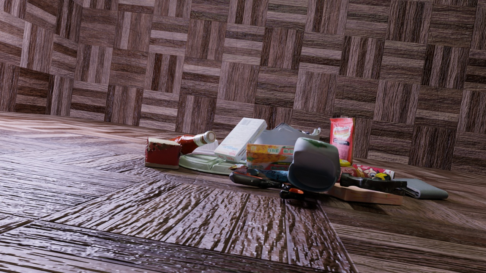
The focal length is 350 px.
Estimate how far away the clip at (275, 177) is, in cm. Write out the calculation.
Opposite edges: (265, 175), (287, 176)
Actual size ≈ 5.1 cm
Size in pixels = √((287 - 265)² + (176 - 175)²) = 22 px
Distance from the camera = focal length × actual size / size in pixels = 350 × 5.1 / 22 = 81.1 cm
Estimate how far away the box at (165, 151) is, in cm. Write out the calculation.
Opposite edges: (145, 151), (180, 156)
Actual size ≈ 9.3 cm
Size in pixels = √((180 - 145)² + (156 - 151)²) = 35 px
Distance from the camera = focal length × actual size / size in pixels = 350 × 9.3 / 35 = 93.0 cm
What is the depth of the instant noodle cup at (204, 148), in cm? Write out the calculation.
Opposite edges: (192, 153), (218, 142)
Actual size ≈ 11.5 cm
Size in pixels = √((218 - 192)² + (153 - 142)²) = 28 px
Distance from the camera = focal length × actual size / size in pixels = 350 × 11.5 / 28 = 143.8 cm
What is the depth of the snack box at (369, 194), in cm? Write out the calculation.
Opposite edges: (329, 189), (402, 202)
Actual size ≈ 16.8 cm
Size in pixels = √((402 - 329)² + (202 - 189)²) = 74 px
Distance from the camera = focal length × actual size / size in pixels = 350 × 16.8 / 74 = 79.5 cm
